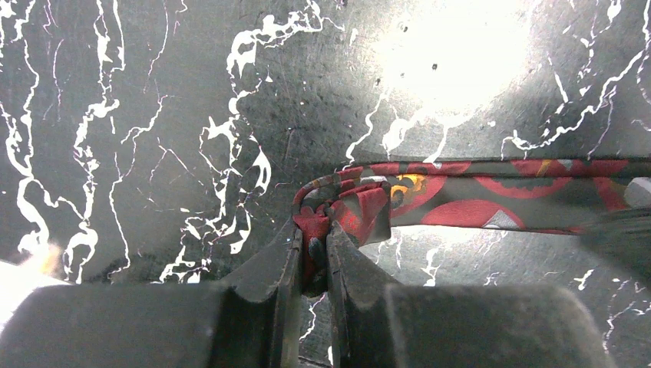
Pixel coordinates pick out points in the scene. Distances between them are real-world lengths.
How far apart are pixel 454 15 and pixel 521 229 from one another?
13.4 cm

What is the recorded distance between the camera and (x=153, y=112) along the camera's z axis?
0.217 metres

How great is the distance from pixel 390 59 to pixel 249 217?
0.137 meters

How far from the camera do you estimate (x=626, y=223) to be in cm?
14.7

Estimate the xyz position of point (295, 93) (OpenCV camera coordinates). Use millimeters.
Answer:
(-15, -58, 205)

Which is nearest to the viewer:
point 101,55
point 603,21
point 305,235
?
point 305,235

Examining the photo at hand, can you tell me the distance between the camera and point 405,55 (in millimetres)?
193

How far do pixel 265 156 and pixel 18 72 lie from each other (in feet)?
0.572

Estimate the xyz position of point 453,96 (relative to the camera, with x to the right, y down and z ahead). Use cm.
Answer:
(8.0, -5.4, 19.7)

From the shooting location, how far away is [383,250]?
22.8cm

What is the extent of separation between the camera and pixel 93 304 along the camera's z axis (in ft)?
0.106

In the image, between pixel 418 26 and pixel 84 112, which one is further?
pixel 84 112

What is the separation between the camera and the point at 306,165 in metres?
0.217

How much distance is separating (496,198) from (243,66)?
6.78 inches

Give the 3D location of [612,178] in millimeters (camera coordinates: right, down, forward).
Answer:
(168, -5, 188)

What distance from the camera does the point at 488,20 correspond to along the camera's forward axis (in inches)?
7.23

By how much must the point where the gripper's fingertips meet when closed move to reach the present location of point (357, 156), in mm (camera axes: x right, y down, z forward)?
(27, -37, 63)

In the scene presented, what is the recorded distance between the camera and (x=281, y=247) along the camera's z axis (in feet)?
0.349

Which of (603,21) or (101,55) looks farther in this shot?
(101,55)

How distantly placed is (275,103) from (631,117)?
21.0 cm

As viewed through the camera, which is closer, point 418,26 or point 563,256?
point 418,26

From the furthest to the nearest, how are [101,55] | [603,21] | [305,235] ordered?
[101,55] → [603,21] → [305,235]

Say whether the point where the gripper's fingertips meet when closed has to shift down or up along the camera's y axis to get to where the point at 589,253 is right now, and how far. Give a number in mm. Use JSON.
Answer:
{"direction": "down", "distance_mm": 26}

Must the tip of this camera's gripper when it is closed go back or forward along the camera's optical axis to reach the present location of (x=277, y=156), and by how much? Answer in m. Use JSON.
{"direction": "forward", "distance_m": 0.068}

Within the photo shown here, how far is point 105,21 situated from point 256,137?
11.8 centimetres

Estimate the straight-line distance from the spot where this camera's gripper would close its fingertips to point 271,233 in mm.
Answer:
90

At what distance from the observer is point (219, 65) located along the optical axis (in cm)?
20.5
